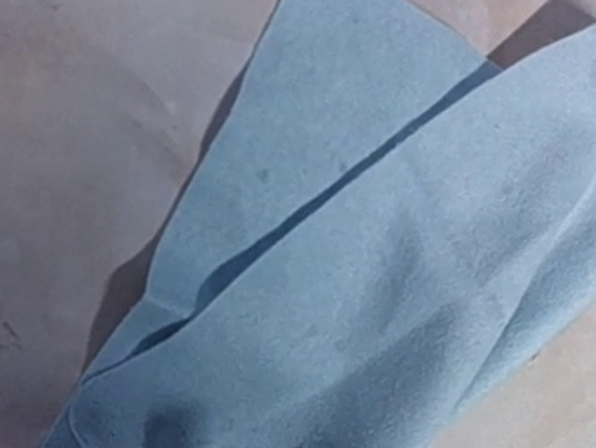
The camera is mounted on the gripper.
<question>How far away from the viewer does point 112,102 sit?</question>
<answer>I'd say 9.1 centimeters.</answer>
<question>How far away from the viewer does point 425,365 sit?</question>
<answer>I'd say 10.7 centimeters.</answer>
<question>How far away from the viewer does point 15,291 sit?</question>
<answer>I'd say 9.4 centimeters.</answer>
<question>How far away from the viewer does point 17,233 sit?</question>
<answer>I'd say 9.2 centimeters.</answer>
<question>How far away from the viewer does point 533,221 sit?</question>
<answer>I'd say 10.9 centimeters.</answer>
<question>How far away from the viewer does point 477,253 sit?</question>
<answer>I'd say 10.7 centimeters.</answer>
